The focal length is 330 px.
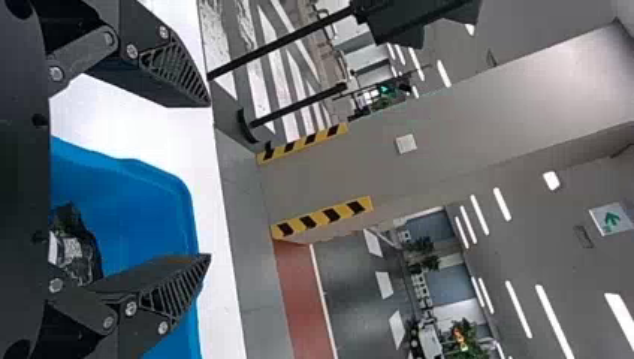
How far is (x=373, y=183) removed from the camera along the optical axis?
7.658 ft

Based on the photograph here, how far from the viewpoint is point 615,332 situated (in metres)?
3.613

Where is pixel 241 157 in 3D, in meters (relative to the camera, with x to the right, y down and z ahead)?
(-0.609, -0.153, 2.456)

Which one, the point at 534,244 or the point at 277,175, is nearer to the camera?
the point at 277,175

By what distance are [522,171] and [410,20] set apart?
1.412m

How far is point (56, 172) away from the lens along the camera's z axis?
248 millimetres

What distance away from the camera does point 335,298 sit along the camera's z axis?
11.688ft

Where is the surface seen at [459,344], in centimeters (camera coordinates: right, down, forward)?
(368.7, 447.2, 863.1)

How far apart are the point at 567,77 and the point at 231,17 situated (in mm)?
2944

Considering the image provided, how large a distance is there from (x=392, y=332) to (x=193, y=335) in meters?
6.770

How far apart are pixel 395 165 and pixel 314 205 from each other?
0.660 m

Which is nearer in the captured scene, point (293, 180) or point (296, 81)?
point (293, 180)

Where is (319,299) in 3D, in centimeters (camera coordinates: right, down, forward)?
(-2.8, 117.9, 313.2)

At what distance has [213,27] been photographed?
9.034ft

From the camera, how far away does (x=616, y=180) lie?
2649 mm

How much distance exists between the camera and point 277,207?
2523mm

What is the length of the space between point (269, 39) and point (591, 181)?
4.033 meters

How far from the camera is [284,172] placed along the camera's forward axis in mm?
2594

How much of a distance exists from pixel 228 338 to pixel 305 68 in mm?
6525

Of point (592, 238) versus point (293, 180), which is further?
point (592, 238)

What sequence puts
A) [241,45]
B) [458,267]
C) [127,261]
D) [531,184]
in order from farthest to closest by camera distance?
[458,267], [531,184], [241,45], [127,261]

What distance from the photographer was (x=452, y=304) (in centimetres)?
1113.7

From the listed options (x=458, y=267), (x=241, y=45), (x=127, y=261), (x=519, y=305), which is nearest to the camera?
(x=127, y=261)
